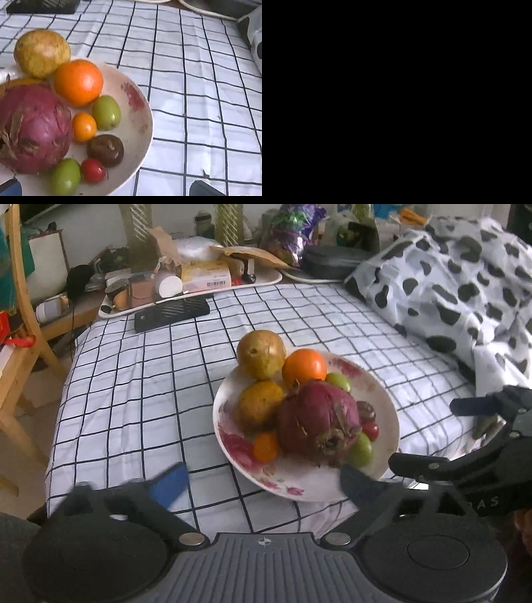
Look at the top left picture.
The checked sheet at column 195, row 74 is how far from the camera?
33.9 cm, roughly.
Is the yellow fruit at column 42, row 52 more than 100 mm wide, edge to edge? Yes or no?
no
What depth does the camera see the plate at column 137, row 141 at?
I'd say 24.0 cm.
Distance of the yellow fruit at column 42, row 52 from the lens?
Somewhere near 25.0 cm.
